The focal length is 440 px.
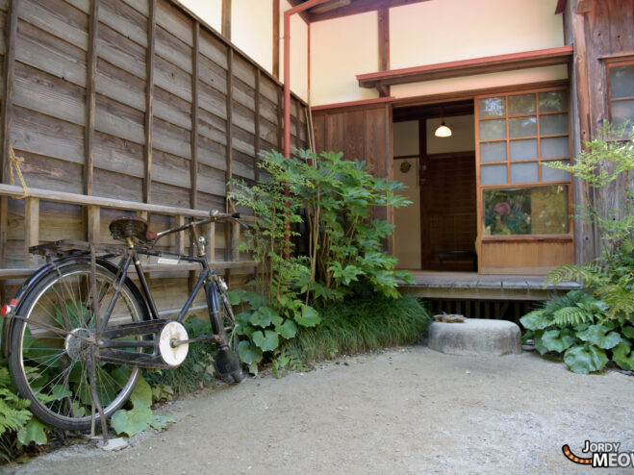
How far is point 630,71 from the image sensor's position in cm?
436

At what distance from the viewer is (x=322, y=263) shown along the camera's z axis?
422cm

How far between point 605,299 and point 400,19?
3.89m

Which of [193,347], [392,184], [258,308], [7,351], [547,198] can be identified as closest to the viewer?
[7,351]

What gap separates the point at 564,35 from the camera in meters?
4.88

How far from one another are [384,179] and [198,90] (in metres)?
1.92

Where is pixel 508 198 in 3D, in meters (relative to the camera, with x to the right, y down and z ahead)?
(2.21, -0.45, 5.22)

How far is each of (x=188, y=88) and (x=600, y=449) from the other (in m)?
3.40

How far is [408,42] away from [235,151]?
2794mm

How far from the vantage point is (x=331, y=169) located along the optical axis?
3.84 meters

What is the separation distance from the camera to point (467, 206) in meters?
8.67

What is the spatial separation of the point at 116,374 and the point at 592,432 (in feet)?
7.99

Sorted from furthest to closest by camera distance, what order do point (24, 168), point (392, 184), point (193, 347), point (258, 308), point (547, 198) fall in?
point (547, 198) > point (392, 184) > point (258, 308) > point (193, 347) > point (24, 168)

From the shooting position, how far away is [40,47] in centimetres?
227

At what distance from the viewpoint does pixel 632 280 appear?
3.61 meters

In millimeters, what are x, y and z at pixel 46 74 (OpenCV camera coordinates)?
(-1431, -863, 2302)

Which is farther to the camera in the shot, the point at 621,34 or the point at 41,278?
the point at 621,34

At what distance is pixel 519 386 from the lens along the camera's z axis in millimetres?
3019

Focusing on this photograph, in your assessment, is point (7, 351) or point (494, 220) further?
point (494, 220)

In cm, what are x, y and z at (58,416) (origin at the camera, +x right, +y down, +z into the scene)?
(-112, 77, 188)

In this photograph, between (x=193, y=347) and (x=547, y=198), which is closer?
(x=193, y=347)

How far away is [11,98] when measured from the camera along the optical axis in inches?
82.1

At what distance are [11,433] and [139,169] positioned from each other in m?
1.68
